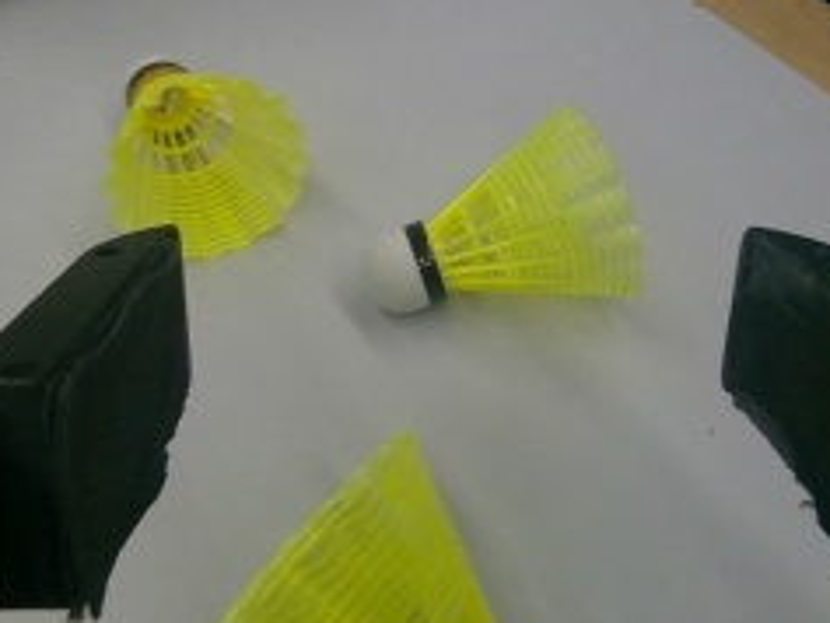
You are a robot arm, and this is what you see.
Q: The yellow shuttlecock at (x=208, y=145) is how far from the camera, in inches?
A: 10.2
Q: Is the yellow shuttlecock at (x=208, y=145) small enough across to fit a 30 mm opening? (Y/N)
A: N
